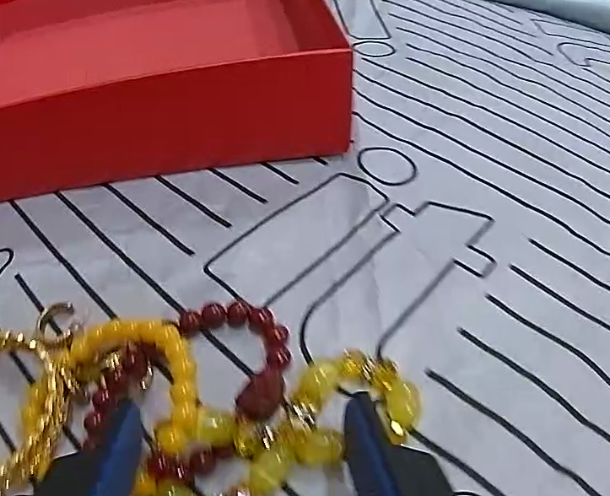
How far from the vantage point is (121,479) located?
0.297 ft

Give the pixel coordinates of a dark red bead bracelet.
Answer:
(242, 318)

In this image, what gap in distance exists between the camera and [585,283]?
0.179 meters

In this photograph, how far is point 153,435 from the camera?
143mm

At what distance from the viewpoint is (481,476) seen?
0.133 m

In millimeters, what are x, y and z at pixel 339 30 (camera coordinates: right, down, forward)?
(16, -90, 204)

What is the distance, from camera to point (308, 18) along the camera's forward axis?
0.925ft

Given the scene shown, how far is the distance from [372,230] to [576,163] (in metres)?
0.117

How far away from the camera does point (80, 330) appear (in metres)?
0.164

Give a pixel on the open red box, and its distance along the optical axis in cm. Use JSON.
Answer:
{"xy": [116, 137], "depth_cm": 20.0}

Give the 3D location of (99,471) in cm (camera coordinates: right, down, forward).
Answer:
(-3.6, 4.0, 8.3)

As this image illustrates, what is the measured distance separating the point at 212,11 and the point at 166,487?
0.334m

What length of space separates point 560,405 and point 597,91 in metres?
0.227

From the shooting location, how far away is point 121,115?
0.632 feet

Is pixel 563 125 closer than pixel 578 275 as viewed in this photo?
No

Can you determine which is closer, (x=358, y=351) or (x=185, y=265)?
(x=358, y=351)

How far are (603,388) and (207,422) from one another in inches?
5.01

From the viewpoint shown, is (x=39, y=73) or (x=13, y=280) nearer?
(x=13, y=280)

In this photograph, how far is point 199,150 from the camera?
0.695 ft

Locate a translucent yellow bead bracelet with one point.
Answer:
(284, 449)
